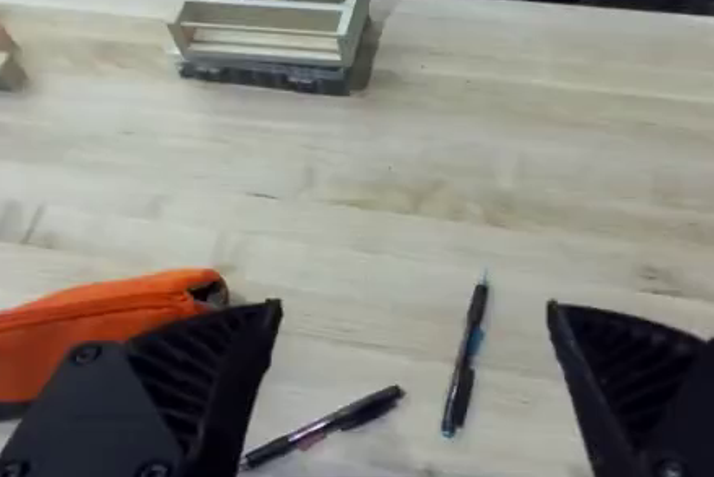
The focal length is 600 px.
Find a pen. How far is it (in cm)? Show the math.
Location: (461, 385)
Edges: (448, 437), (487, 281)
Apparent span = √((487 - 448)² + (437 - 281)²) = 161 px
True span ≈ 13.5 cm
Distance from the camera = focal length × true span / apparent span = 600 × 13.5 / 161 = 50.3 cm
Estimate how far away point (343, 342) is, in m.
0.499
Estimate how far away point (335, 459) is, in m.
0.453
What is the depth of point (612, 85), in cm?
62.4
